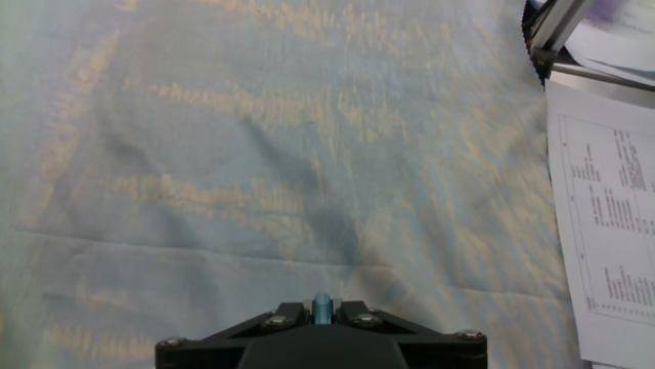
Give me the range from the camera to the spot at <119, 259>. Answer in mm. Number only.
363
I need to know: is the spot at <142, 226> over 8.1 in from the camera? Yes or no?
Yes
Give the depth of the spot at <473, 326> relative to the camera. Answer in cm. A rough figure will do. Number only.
37
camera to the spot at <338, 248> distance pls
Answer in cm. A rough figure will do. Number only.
39
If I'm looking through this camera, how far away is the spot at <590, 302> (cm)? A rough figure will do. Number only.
40
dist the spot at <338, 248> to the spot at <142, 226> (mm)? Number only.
162
